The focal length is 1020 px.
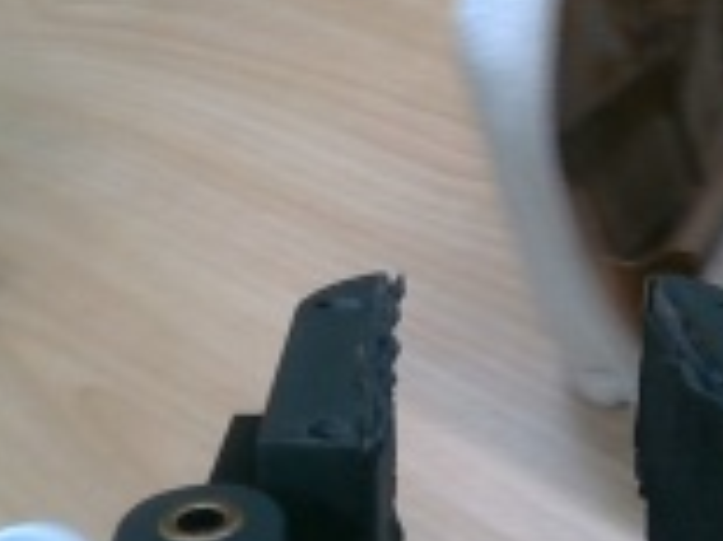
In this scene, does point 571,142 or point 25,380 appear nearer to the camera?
point 571,142

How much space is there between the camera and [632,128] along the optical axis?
0.205 m

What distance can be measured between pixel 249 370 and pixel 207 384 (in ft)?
0.038

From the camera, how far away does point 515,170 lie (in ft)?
0.594

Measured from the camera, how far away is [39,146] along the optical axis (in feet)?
1.168

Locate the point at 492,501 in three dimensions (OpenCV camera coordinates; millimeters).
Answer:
(28, 50, 216)

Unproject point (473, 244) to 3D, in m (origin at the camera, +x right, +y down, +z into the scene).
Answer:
(0.030, -0.007, 0.266)

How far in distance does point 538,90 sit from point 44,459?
164 mm

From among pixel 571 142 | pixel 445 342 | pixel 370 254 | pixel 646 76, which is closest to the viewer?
pixel 571 142

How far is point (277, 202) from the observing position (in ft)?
0.984

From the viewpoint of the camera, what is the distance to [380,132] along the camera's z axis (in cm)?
30.7

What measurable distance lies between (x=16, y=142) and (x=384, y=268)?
161 mm

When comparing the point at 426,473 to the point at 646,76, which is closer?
the point at 646,76

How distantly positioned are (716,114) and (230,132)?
6.09 inches

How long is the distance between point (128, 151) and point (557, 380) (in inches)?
6.88

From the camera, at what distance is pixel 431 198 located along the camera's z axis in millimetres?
282

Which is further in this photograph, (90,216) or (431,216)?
(90,216)

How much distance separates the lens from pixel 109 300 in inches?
11.61

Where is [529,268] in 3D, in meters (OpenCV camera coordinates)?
(0.034, 0.000, 0.204)

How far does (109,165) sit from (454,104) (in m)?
0.116

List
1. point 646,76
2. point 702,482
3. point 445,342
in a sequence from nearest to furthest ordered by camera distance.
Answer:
point 702,482, point 646,76, point 445,342

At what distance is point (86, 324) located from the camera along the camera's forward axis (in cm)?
29.1

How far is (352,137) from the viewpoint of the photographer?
12.16 inches
